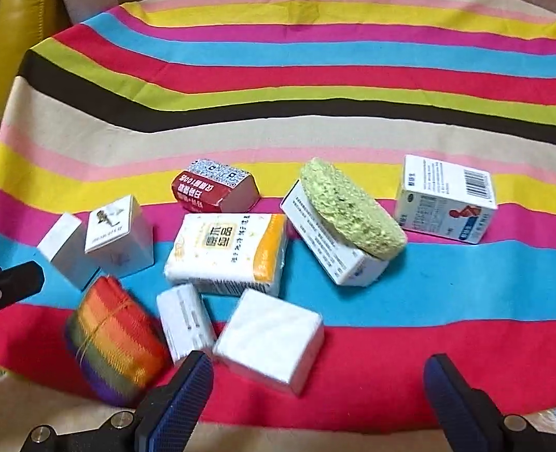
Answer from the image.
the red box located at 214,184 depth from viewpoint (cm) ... 23.1
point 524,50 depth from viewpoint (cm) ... 36.2
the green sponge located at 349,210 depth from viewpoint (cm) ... 15.9
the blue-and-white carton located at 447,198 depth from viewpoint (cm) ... 18.4
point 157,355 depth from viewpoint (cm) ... 16.6
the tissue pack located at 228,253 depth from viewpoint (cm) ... 19.1
